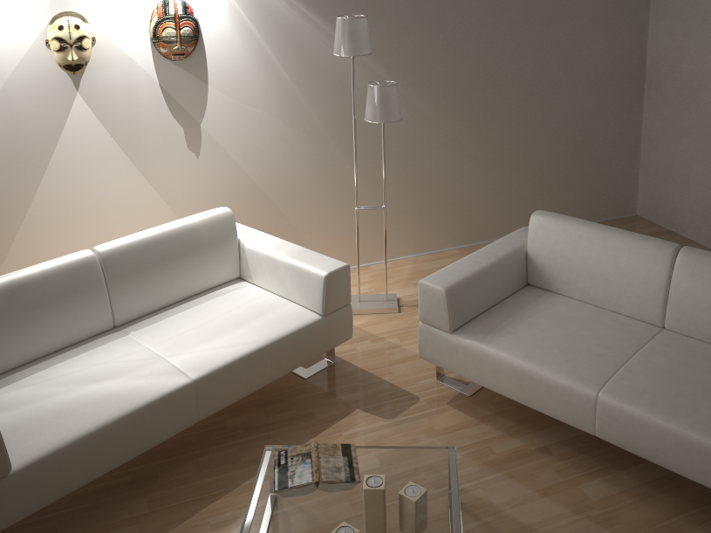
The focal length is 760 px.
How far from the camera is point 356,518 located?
264cm

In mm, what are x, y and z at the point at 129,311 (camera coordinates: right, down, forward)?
(-1011, 192, 3574)

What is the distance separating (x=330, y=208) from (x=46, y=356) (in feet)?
6.44

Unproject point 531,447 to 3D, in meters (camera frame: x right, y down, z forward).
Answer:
(0.73, 0.73, 3.33)

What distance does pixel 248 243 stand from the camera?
155 inches

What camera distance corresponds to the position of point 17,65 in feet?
12.7

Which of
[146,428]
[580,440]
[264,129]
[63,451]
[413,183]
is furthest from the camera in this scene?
[413,183]

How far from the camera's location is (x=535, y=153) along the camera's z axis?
5194 millimetres

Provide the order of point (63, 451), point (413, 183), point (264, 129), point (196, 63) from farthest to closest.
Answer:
point (413, 183) → point (264, 129) → point (196, 63) → point (63, 451)

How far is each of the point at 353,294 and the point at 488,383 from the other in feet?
4.82

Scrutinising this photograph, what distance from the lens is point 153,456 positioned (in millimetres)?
3381

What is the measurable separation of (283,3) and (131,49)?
2.86 ft

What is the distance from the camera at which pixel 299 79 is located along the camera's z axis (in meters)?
4.41

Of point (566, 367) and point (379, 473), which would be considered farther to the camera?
point (566, 367)

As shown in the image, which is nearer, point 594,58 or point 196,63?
point 196,63

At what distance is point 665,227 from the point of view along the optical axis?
5.46m

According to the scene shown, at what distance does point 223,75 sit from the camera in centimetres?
424

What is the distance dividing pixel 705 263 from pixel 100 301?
2.59m

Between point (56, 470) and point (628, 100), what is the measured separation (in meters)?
4.30

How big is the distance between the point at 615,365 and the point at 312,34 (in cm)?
248

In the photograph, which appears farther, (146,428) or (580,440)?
(580,440)

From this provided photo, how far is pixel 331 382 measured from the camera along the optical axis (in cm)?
382

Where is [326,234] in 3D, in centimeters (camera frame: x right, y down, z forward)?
(-18, -20, 485)
